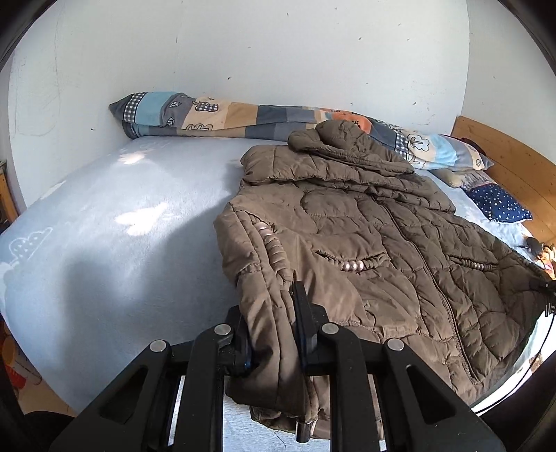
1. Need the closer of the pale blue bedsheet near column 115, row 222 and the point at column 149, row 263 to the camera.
Comparing how far the pale blue bedsheet near column 115, row 222 and the point at column 149, row 263 are from the camera, the nearer is the point at column 149, row 263.
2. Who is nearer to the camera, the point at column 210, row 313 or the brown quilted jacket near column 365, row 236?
Of the brown quilted jacket near column 365, row 236 and the point at column 210, row 313, the one nearer the lens is the point at column 210, row 313.
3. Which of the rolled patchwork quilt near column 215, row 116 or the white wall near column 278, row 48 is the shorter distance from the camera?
The rolled patchwork quilt near column 215, row 116 and the white wall near column 278, row 48 differ in depth, and the closer of them is the rolled patchwork quilt.
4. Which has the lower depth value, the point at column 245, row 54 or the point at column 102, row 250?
Of the point at column 245, row 54 and the point at column 102, row 250, the lower depth value goes to the point at column 102, row 250.
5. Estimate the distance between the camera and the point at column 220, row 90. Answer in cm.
The point at column 220, row 90 has a depth from the camera of 102.8 centimeters.
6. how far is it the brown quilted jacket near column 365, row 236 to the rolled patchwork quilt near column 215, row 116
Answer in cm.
The segment joining the brown quilted jacket near column 365, row 236 and the rolled patchwork quilt near column 215, row 116 has a length of 72.3 centimeters.
